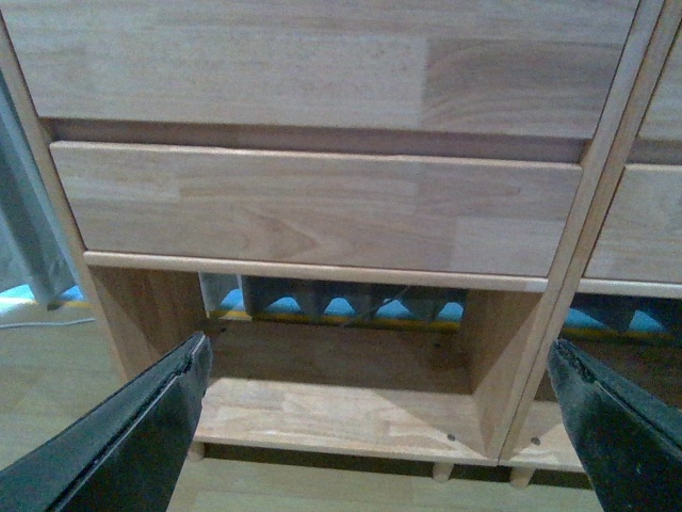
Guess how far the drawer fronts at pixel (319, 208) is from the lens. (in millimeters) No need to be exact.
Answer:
roughly 421 millimetres
